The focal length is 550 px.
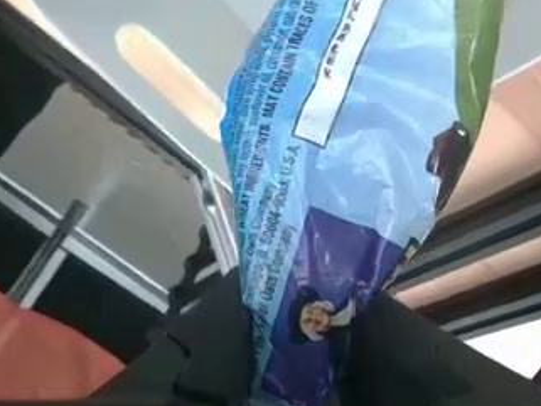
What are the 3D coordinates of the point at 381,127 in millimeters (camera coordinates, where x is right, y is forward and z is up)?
(16, 83, 11)

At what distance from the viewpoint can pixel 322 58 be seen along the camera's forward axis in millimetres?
83

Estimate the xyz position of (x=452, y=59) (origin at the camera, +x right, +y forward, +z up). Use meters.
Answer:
(0.028, 0.085, 0.022)

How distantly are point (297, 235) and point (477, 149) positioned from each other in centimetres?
20.2

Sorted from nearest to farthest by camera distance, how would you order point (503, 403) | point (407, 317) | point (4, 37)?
point (503, 403), point (407, 317), point (4, 37)

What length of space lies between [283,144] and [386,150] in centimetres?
1.5

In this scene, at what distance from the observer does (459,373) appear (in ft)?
0.216

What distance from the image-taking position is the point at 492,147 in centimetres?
25.9

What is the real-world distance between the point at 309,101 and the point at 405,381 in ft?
0.136

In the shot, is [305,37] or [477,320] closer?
[305,37]

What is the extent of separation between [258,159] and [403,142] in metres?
0.022

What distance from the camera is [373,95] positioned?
83mm

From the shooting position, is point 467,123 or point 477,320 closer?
point 467,123

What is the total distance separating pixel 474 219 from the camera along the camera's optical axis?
11.17 inches

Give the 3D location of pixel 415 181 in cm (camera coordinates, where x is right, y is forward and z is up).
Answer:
(2.2, 8.4, 0.3)

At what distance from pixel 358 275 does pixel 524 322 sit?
28.0cm

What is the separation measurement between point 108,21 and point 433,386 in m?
0.176

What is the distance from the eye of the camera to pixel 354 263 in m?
0.084

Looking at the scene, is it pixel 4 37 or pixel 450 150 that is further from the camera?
pixel 4 37

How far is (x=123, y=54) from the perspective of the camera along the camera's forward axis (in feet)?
0.653

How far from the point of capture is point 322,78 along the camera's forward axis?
8.3 centimetres

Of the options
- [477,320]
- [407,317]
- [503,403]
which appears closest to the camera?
[503,403]

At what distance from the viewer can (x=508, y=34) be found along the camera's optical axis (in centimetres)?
18.4
